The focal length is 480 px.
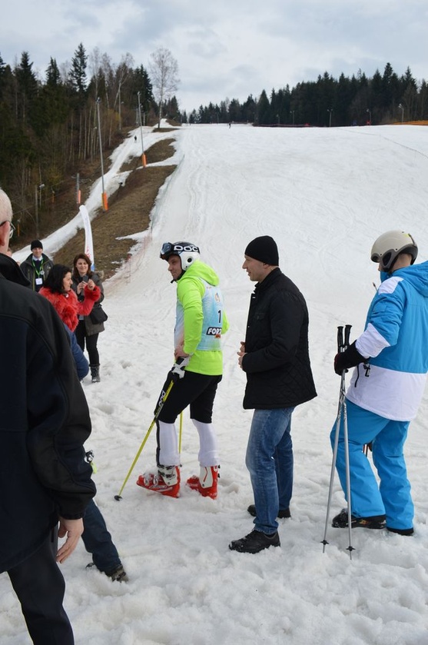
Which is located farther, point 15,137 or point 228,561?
point 15,137

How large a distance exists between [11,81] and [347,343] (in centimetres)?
7504

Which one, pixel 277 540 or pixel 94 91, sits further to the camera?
pixel 94 91

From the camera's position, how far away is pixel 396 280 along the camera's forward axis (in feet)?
11.6

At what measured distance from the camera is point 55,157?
174 ft

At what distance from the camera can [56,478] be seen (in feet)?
6.03

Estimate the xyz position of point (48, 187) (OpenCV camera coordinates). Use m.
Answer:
(-17.28, -14.00, 49.84)

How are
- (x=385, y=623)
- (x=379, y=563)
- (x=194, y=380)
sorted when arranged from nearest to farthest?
1. (x=385, y=623)
2. (x=379, y=563)
3. (x=194, y=380)

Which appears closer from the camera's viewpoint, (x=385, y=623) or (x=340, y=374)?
(x=385, y=623)

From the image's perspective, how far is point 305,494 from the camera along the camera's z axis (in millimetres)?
4586

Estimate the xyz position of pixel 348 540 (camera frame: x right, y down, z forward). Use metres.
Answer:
(1.01, 1.64, 3.59)

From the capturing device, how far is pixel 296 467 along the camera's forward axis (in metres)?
5.28

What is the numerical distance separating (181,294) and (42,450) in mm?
2689

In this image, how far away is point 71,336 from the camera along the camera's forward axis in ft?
15.8

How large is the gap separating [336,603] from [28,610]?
6.08 feet

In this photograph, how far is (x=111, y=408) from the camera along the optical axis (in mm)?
6977

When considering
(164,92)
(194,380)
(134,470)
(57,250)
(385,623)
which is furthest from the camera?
(164,92)

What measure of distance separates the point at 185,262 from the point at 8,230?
2643 millimetres

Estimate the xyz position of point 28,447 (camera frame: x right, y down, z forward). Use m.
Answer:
(-0.70, 0.47, 1.80)

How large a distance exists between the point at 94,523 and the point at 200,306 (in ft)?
6.48

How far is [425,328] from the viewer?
11.9 ft

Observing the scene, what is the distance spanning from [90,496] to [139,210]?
27.3m

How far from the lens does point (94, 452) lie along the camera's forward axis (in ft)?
18.3
